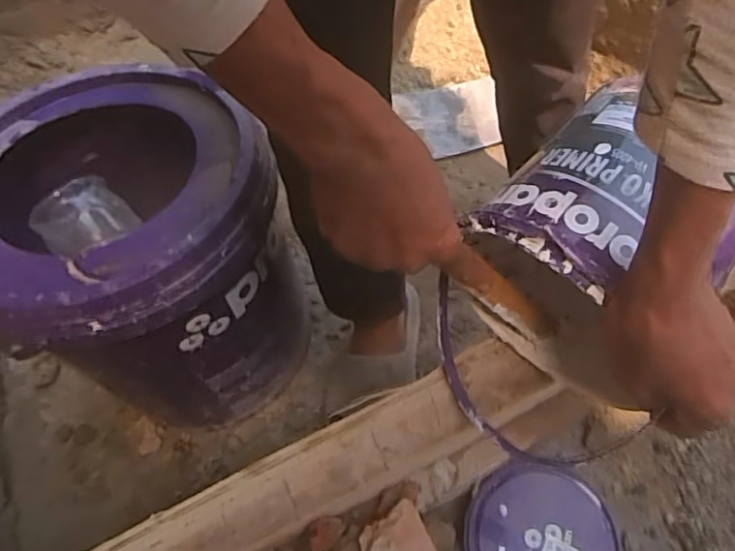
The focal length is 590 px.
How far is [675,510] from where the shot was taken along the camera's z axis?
667 millimetres

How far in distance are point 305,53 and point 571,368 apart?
1.105ft

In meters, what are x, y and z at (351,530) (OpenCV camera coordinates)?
(-0.012, 0.265, 0.655)

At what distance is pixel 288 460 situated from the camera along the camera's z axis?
0.49m

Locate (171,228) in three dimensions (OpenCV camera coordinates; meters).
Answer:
(-0.171, -0.045, 0.560)

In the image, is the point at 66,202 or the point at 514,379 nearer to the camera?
the point at 514,379

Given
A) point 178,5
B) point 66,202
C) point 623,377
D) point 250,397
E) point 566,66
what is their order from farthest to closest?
point 250,397 → point 66,202 → point 566,66 → point 623,377 → point 178,5

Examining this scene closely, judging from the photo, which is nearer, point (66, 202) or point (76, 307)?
point (76, 307)

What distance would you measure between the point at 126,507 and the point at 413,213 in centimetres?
62.4

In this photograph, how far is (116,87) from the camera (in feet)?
2.15

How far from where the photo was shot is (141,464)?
82.0cm

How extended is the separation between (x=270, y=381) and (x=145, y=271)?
30.6cm

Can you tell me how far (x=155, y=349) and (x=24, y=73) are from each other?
0.94 metres

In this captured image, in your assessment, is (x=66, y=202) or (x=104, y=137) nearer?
(x=66, y=202)

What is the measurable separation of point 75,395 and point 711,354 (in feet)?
2.68

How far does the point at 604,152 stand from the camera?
0.40 metres

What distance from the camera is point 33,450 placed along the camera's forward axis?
2.750 feet

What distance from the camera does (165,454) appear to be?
2.695ft

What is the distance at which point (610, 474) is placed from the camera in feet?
2.30

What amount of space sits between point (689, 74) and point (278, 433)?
69.5 cm

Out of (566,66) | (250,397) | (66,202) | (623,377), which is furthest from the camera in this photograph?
(250,397)

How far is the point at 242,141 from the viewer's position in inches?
23.48

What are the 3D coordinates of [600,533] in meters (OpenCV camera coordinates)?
(0.268, 0.292, 0.671)
